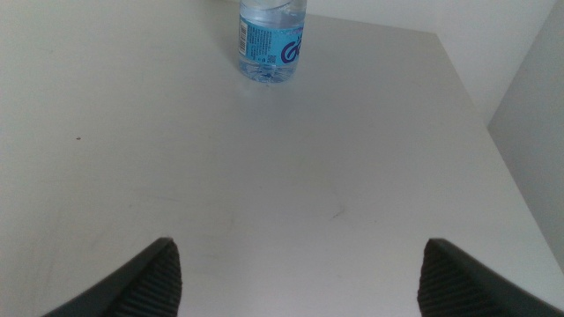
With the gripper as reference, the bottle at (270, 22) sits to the left.
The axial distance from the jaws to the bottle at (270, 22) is 12 inches.
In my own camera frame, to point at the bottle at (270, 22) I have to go up.
